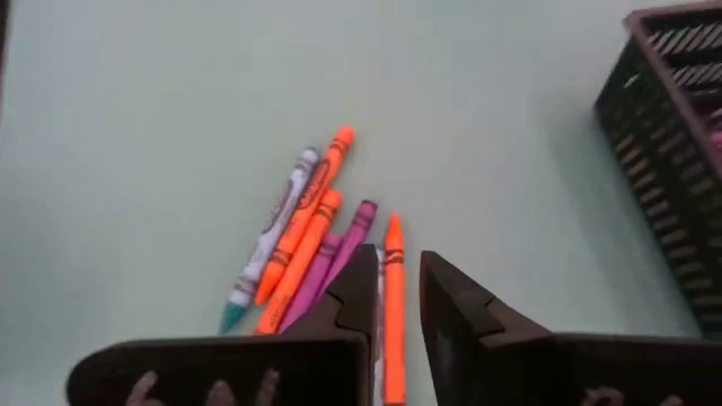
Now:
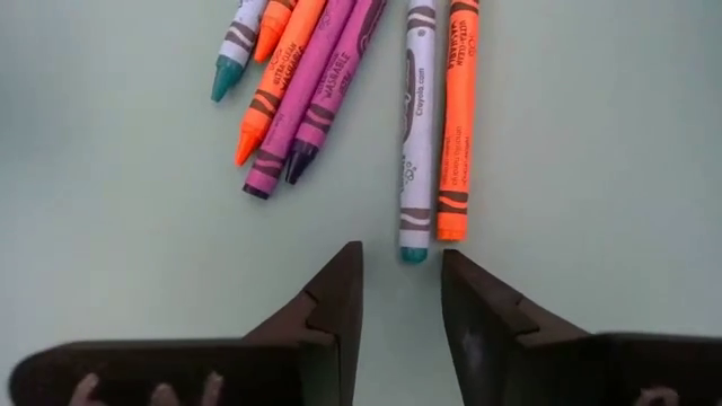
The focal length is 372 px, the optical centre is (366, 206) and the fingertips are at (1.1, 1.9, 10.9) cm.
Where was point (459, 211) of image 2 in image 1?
out of view
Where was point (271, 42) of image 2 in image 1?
[269, 289]
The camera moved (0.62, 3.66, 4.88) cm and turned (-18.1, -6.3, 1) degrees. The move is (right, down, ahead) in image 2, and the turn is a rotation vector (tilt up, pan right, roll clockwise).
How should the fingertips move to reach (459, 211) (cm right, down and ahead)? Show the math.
Same point in image 1: out of view, so can't triangulate
Depth ≈ 10.6 cm
Right of the camera = (x - centre x) · depth / focal length = (459 - 366) · 10.6 / 372 = 2.6 cm
Down from the camera = (y - centre y) · depth / focal length = (211 - 206) · 10.6 / 372 = 0.1 cm
From the fingertips = (right, down, depth) - fingertips = (2.6, 0.1, 10.6) - (1.1, 1.9, 10.9) = (1.5, -1.8, -0.3) cm
Would closing now pinch that exact spot? maybe
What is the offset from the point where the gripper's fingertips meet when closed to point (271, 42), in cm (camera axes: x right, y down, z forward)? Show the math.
Same point in image 1: (269, 289)
Lens distortion: small
With the camera's turn undone = (269, 289) rotated by (18.1, 6.3, -1) degrees = (314, 171)
Disparity in y = 171 - 42 = 129 px
Pixels from centre = 171 - 206 = -35 px
Depth = (focal length · move down - pixels from centre · move ahead) / disparity = (372 · 3.66 - (-35) · 4.88) / 129 = (1361.52 - (-170.8)) / 129 = 1532.32 / 129 = 11.9 cm
Right of the camera = (x - centre x) · depth / focal length = (271 - 366) · 11.9 / 372 = -3.0 cm
Down from the camera = (y - centre y) · depth / focal length = (42 - 206) · 11.9 / 372 = -5.2 cm
From the fingertips = (right, down, depth) - fingertips = (-3.0, -5.2, 11.9) - (1.1, 1.9, 10.9) = (-4.1, -7.1, 1.0) cm
Would closing now pinch that exact spot? no
